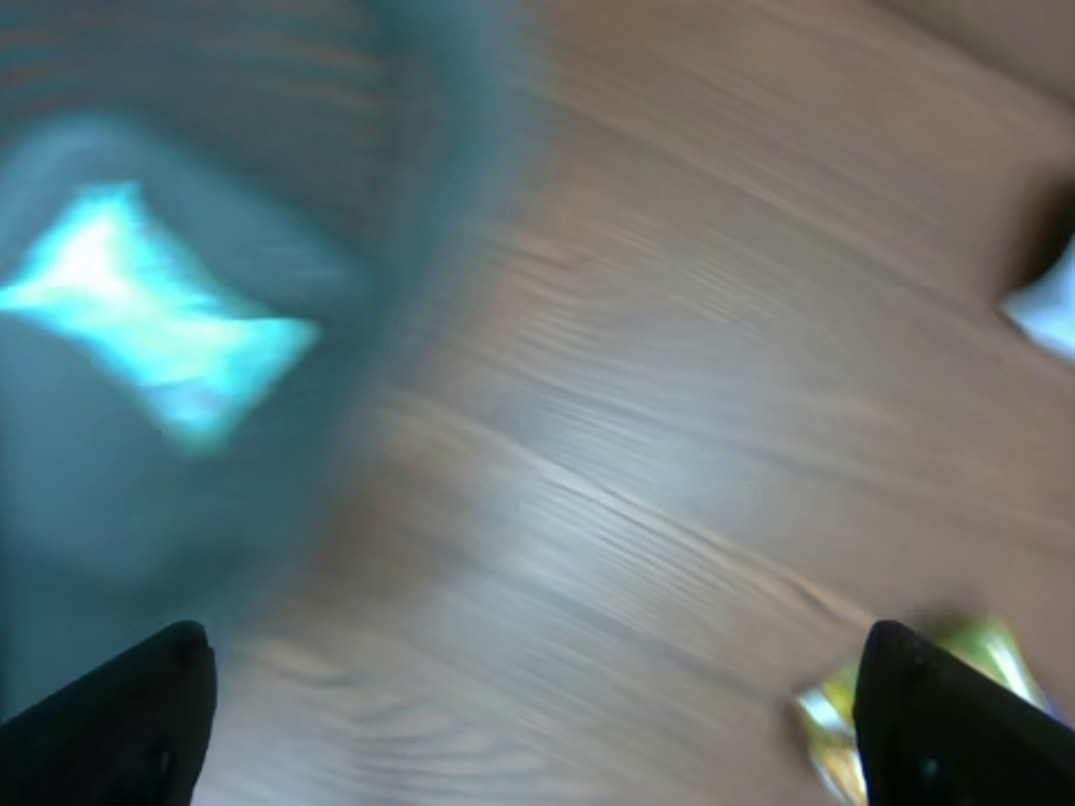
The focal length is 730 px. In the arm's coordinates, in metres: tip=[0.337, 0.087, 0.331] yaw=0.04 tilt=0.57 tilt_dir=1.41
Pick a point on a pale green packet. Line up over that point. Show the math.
Pale green packet: at (113, 287)
Going straight down, the gripper lands at: (446, 518)
Gap right in the image: about -0.183 m
Gap up in the image: about 0.123 m
Image right, in the arm's axes = (cos(yaw), sin(yaw)) = (cos(0.04), sin(0.04)) = (0.999, 0.040)
Image up, in the arm's axes = (-sin(yaw), cos(yaw)) = (-0.040, 0.999)
Move = gap right * image right + gap up * image up = -0.183 * (0.999, 0.040) + 0.123 * (-0.040, 0.999) = (-0.188, 0.116) m
Goal = tip + move = (0.337, 0.087) + (-0.188, 0.116) = (0.149, 0.203) m
Length of the move = sqrt((-0.188)^2 + 0.116^2) = 0.221 m
Lined up before moving (within 0.02 m)? 0.221 >= 0.02, so no
